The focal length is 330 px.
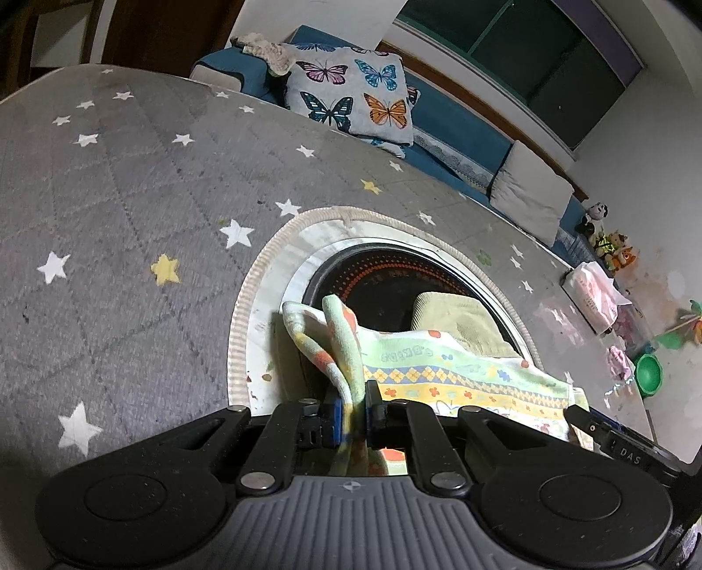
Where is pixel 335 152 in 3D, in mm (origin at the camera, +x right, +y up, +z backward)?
(-21, 187, -363)

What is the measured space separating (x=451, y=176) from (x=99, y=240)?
1694mm

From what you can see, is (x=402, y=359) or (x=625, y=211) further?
(x=625, y=211)

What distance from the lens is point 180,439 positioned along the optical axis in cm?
7.2

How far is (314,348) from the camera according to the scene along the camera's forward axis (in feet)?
0.520

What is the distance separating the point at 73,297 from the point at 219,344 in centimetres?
9.1

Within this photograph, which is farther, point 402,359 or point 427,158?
point 427,158

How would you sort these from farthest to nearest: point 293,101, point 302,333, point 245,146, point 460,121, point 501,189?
1. point 501,189
2. point 460,121
3. point 293,101
4. point 245,146
5. point 302,333

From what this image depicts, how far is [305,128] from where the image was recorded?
37.2 centimetres

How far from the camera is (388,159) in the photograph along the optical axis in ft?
1.396

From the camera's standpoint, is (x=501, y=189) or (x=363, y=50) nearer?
(x=363, y=50)

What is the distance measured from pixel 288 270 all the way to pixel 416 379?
0.110 meters

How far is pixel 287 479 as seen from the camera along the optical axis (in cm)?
6.0

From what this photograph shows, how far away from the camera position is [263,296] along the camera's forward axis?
19.5cm

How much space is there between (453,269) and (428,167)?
1305 mm

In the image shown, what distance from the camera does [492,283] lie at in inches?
13.88

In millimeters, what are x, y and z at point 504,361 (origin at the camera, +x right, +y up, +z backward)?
(123, -44, -244)

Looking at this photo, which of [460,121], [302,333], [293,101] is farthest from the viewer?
[460,121]

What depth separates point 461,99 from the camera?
1.653 m

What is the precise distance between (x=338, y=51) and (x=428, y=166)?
0.714 metres

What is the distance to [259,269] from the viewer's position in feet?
0.670

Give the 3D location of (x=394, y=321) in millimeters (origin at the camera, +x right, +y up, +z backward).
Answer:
(31, -10, -242)
